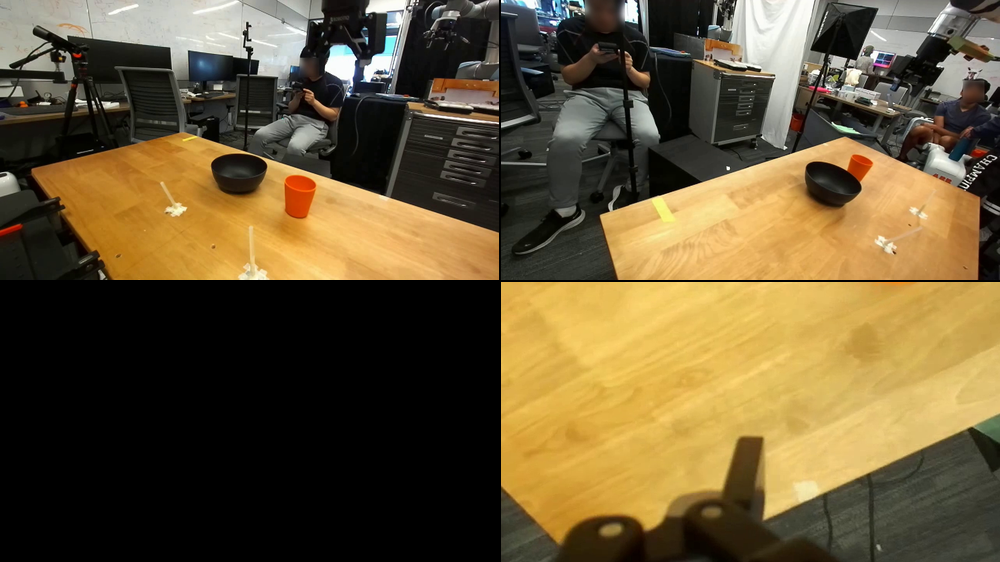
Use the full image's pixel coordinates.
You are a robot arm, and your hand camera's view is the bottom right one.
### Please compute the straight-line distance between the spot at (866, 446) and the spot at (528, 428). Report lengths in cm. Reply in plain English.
From the spot at (866, 446) to the spot at (528, 428) it is 32.1 cm.

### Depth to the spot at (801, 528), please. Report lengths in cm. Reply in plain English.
The spot at (801, 528) has a depth from the camera of 163.1 cm.

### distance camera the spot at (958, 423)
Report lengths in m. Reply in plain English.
Relative to the camera, the spot at (958, 423) sits at a depth of 0.529 m.

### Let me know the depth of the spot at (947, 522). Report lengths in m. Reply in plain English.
The spot at (947, 522) has a depth from the camera of 1.593 m.

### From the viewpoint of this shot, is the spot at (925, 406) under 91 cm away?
yes

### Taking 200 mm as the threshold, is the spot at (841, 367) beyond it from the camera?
yes

